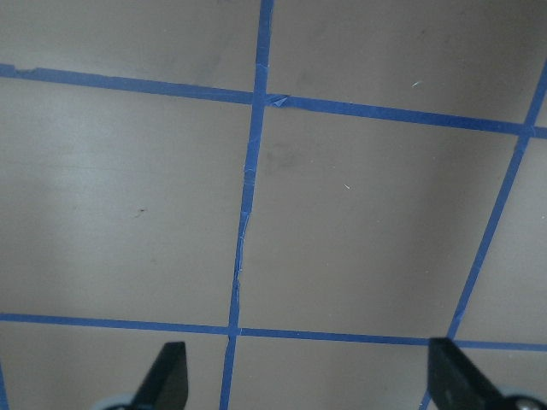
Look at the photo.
the surface at (414, 360) depth (from camera) = 44 centimeters.
nearer of the surface at (328, 330) and the surface at (51, 195) = The surface at (51, 195).
camera-to-surface at (441, 343) distance = 14 centimeters.
